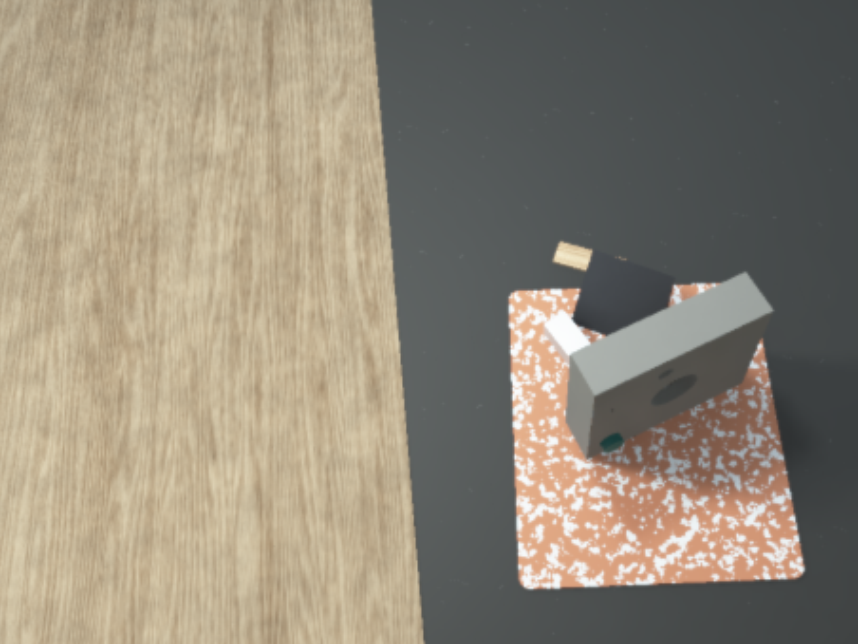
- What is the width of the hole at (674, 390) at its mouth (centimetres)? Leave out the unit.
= 5.0
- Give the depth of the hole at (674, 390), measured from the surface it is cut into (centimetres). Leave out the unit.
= 1.4
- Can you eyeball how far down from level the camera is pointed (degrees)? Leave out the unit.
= 62
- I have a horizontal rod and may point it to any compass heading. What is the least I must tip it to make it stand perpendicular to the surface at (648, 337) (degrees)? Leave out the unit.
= 90
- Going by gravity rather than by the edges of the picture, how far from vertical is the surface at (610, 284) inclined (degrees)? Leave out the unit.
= 46
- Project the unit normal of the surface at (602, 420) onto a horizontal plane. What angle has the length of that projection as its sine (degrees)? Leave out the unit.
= 90
